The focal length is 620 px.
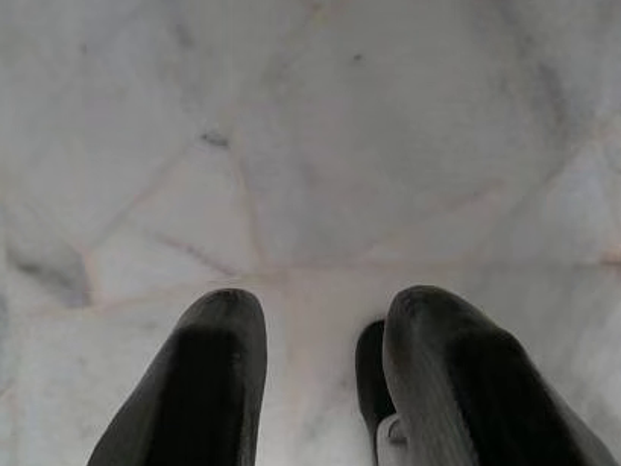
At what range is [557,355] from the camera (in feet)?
2.17

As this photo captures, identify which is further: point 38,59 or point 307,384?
point 38,59

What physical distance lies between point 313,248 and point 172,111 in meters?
0.23

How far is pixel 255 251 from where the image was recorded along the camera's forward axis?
69.3 centimetres

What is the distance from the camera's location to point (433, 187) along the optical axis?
69.0cm

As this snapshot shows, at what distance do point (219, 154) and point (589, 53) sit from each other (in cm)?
42.6

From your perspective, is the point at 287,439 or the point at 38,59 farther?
the point at 38,59

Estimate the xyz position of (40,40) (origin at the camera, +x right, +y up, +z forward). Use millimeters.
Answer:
(-335, 238, 758)

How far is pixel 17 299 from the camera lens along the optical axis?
0.70m

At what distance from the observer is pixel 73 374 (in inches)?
27.18

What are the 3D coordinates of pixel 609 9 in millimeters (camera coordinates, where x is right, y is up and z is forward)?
(330, 246, 707)

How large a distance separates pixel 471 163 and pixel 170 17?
38.8cm

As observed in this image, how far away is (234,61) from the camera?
2.364 feet

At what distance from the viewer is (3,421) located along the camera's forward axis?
689 millimetres

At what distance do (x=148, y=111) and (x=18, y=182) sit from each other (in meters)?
0.18

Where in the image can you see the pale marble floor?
(397,131)

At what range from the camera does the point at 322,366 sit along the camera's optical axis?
671 mm
